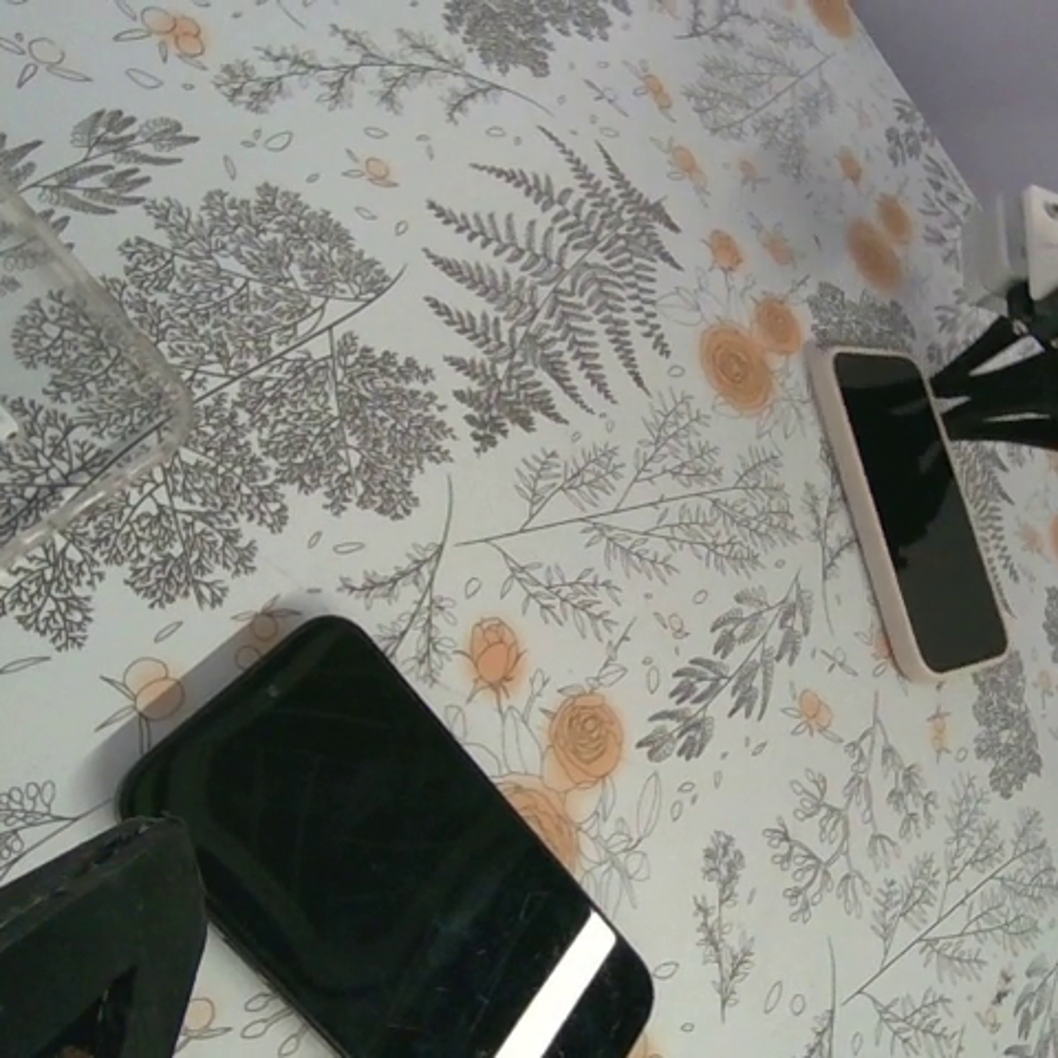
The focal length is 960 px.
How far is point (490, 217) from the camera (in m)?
0.335
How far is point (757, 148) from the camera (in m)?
0.454
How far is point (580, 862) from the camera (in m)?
0.279
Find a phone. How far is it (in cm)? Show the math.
Pixel: (395, 902)
Endpoints: (281, 992), (505, 803)
Size in the image = sqrt((505 - 281)^2 + (992 - 803)^2) = 293 px
Actual size ≈ 7.0 cm
Distance = focal length * actual size / size in the image = 960 * 7.0 / 293 = 22.9 cm
